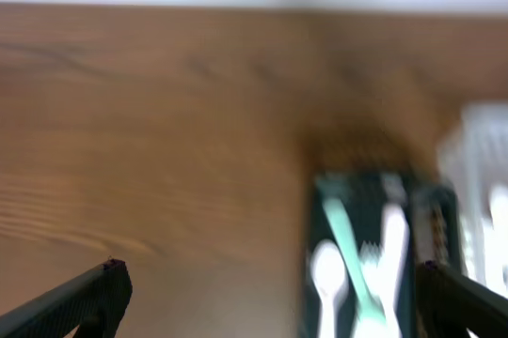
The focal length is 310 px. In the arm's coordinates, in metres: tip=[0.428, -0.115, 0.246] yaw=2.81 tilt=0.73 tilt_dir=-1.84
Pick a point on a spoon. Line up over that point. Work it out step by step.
Spoon: at (328, 275)
Where the gripper would land: (278, 261)
Offset right in the picture ≈ 0.055 m
Offset up in the picture ≈ -0.014 m
Picture right, in the arm's axes = (cos(yaw), sin(yaw)) = (cos(2.81), sin(2.81)) = (-0.946, 0.326)
Picture up, in the arm's axes = (-sin(yaw), cos(yaw)) = (-0.326, -0.946)
Move = offset right × picture right + offset up × picture up = 0.055 × (-0.946, 0.326) + (-0.014) × (-0.326, -0.946) = (-0.047, 0.031) m
Target = tip + move = (0.428, -0.115) + (-0.047, 0.031) = (0.381, -0.084) m
Length of the move = √((-0.047)² + 0.031²) = 0.056 m
Lined up to begin with (within 0.02 m)? 0.056 ≥ 0.02, so no
